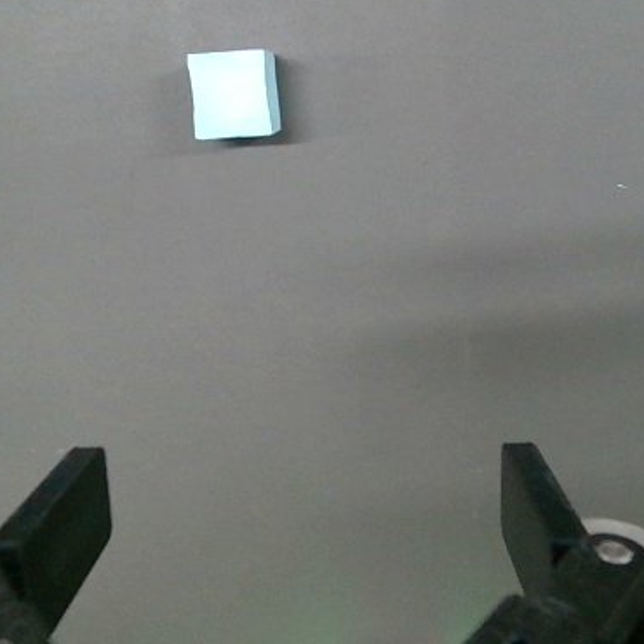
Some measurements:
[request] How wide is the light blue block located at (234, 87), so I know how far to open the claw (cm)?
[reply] 6.2cm.
